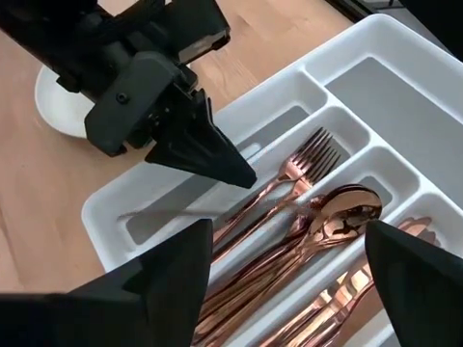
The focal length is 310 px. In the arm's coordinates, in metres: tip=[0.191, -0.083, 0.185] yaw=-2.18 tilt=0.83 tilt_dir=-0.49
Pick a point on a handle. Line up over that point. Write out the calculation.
Handle: pixel (222, 232)
Where the gripper would land: (298, 285)
Gap right in the image: about -0.071 m
Gap up in the image: about 0.053 m
Image right, in the arm's axes = (cos(yaw), sin(yaw)) = (cos(-2.18), sin(-2.18)) = (-0.572, -0.820)
Image up, in the arm's axes = (-sin(yaw), cos(yaw)) = (0.820, -0.572)
Move = gap right * image right + gap up * image up = -0.071 * (-0.572, -0.820) + 0.053 * (0.820, -0.572) = (0.084, 0.028) m
New position = tip + move = (0.191, -0.083) + (0.084, 0.028) = (0.275, -0.055) m
Length of the move = sqrt(0.084^2 + 0.028^2) = 0.089 m
Lined up to begin with (within 0.02 m)? 0.089 >= 0.02, so no
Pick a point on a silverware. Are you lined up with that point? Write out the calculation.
Silverware: pixel (352, 206)
Where the gripper would land: (298, 285)
Gap right in the image: about 0.049 m
Gap up in the image: about 0.063 m
Image right, in the arm's axes = (cos(yaw), sin(yaw)) = (cos(-2.18), sin(-2.18)) = (-0.572, -0.820)
Image up, in the arm's axes = (-sin(yaw), cos(yaw)) = (0.820, -0.572)
Move = gap right * image right + gap up * image up = 0.049 * (-0.572, -0.820) + 0.063 * (0.820, -0.572) = (0.024, -0.076) m
New position = tip + move = (0.191, -0.083) + (0.024, -0.076) = (0.215, -0.159) m
Length of the move = sqrt(0.024^2 + (-0.076)^2) = 0.080 m
Lined up (within 0.02 m)? 0.080 >= 0.02, so no
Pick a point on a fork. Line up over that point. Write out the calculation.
Fork: pixel (296, 165)
Where the gripper would land: (298, 285)
Gap right in the image: about 0.003 m
Gap up in the image: about 0.119 m
Image right, in the arm's axes = (cos(yaw), sin(yaw)) = (cos(-2.18), sin(-2.18)) = (-0.572, -0.820)
Image up, in the arm's axes = (-sin(yaw), cos(yaw)) = (0.820, -0.572)
Move = gap right * image right + gap up * image up = 0.003 * (-0.572, -0.820) + 0.119 * (0.820, -0.572) = (0.096, -0.071) m
New position = tip + move = (0.191, -0.083) + (0.096, -0.071) = (0.287, -0.154) m
Length of the move = sqrt(0.096^2 + (-0.071)^2) = 0.119 m
Lined up to begin with (within 0.02 m)? 0.119 >= 0.02, so no
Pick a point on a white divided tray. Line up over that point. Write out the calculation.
White divided tray: pixel (457, 153)
Where the gripper would land: (298, 285)
Gap right in the image: about 0.166 m
Gap up in the image: about 0.128 m
Image right, in the arm's axes = (cos(yaw), sin(yaw)) = (cos(-2.18), sin(-2.18)) = (-0.572, -0.820)
Image up, in the arm's axes = (-sin(yaw), cos(yaw)) = (0.820, -0.572)
Move = gap right * image right + gap up * image up = 0.166 * (-0.572, -0.820) + 0.128 * (0.820, -0.572) = (0.010, -0.209) m
New position = tip + move = (0.191, -0.083) + (0.010, -0.209) = (0.201, -0.292) m
Length of the move = sqrt(0.010^2 + (-0.209)^2) = 0.209 m
Lined up to begin with (within 0.02 m)? 0.209 >= 0.02, so no
